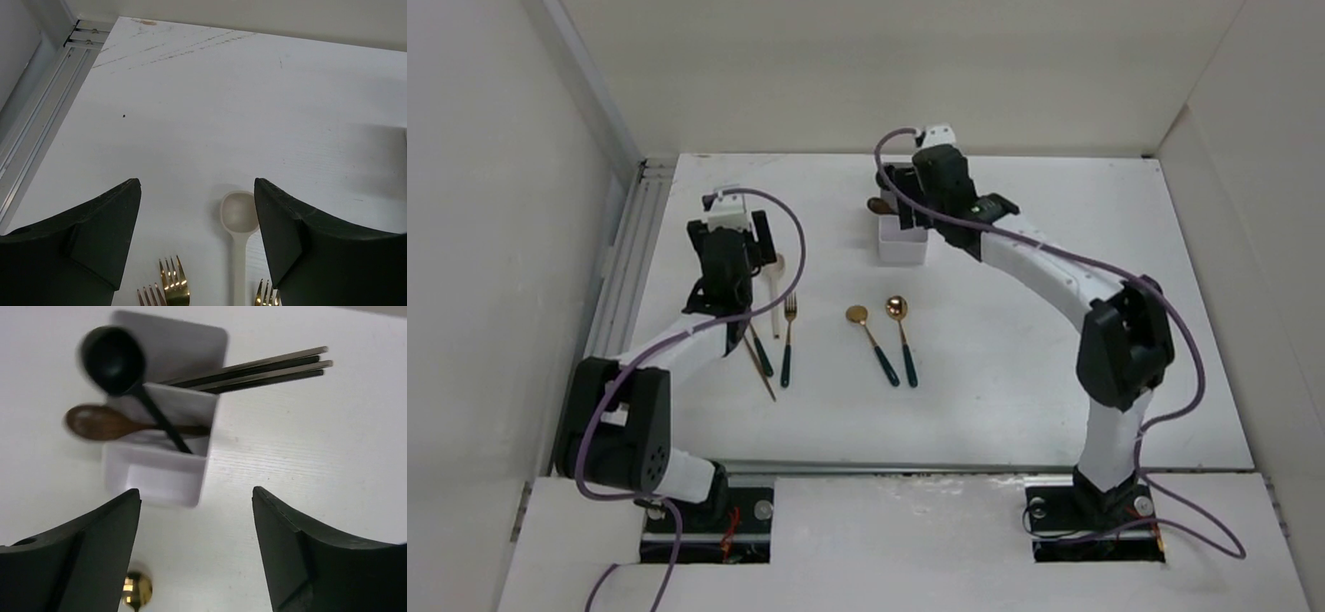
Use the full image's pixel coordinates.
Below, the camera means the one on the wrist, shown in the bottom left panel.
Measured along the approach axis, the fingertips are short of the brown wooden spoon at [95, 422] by 7 centimeters.
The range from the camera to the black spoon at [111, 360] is 18 centimeters.
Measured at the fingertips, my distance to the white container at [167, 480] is 16 centimeters.
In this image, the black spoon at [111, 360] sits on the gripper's left.
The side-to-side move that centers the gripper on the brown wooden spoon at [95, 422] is 8 centimeters to the left.
